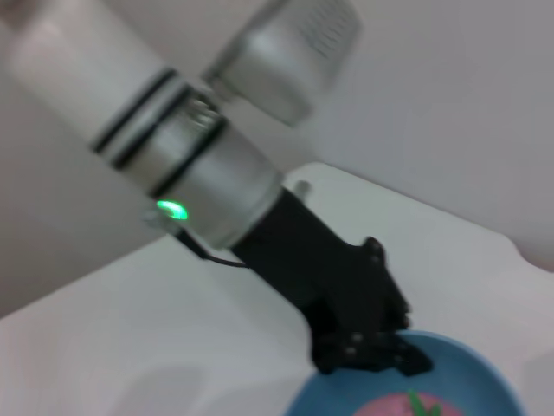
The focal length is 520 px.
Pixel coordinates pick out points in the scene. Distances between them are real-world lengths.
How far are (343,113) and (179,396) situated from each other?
42.7 centimetres

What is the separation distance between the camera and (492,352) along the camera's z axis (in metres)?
0.448

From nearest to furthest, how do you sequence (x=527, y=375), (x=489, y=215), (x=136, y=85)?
(x=136, y=85) → (x=527, y=375) → (x=489, y=215)

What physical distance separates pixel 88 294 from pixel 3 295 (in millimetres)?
739

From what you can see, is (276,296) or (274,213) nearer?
(274,213)

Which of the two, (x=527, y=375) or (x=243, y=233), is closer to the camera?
(x=243, y=233)

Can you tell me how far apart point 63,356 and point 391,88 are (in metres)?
0.492

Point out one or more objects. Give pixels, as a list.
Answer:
- bowl [489,377]

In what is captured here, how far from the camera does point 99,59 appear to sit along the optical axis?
10.02 inches

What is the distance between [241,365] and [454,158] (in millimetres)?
317

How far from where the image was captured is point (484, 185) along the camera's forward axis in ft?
1.845

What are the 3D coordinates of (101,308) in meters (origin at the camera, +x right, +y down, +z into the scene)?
(-0.234, 0.129, 0.682)

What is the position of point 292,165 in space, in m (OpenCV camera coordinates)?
(0.017, -0.079, 0.954)

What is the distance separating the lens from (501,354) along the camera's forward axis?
44.3 centimetres

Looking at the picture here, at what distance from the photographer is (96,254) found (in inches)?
48.03

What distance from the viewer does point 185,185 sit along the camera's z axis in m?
0.277

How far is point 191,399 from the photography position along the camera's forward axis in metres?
0.498

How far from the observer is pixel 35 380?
589 millimetres
